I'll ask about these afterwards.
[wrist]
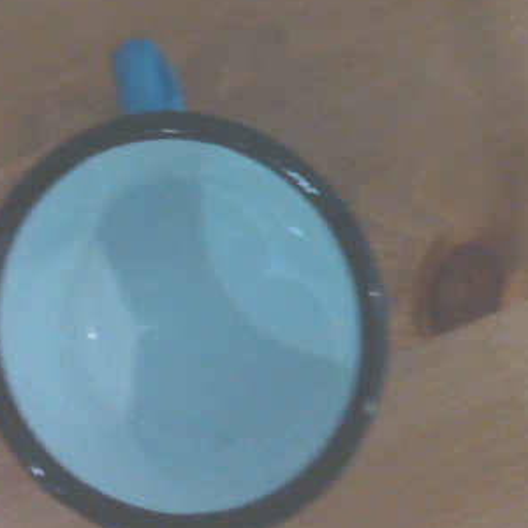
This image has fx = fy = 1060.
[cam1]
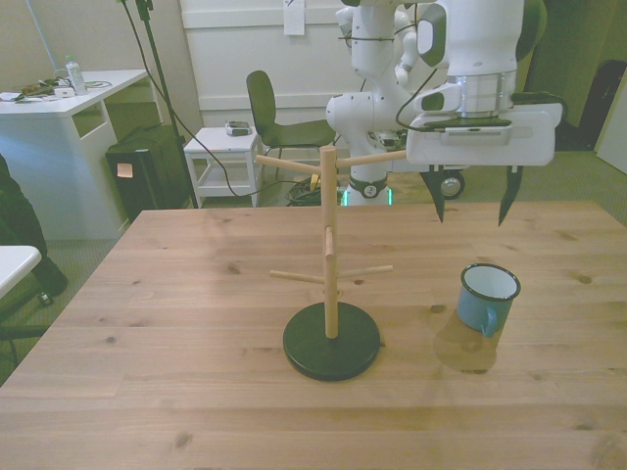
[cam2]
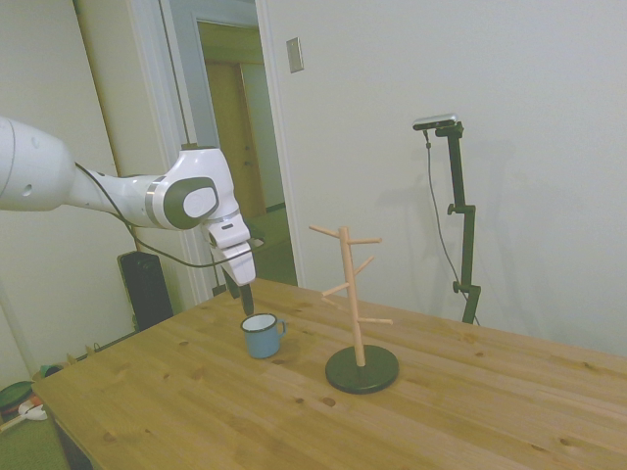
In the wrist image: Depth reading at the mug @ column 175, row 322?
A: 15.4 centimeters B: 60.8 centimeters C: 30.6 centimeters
C: 30.6 centimeters

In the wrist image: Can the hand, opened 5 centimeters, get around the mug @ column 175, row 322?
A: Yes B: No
B: No

